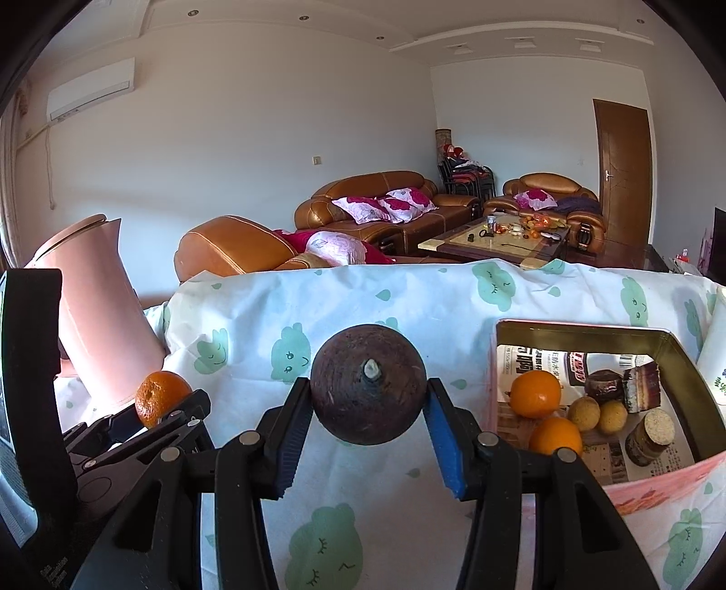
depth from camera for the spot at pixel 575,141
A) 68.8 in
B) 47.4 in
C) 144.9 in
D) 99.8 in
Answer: D
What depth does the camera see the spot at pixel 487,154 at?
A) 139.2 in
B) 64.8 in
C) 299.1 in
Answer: A
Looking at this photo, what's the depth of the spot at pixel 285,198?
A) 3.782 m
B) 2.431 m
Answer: B
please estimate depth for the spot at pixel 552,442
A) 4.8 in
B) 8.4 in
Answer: A
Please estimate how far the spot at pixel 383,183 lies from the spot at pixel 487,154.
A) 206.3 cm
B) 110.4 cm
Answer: A
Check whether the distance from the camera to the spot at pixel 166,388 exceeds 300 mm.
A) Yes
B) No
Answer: B
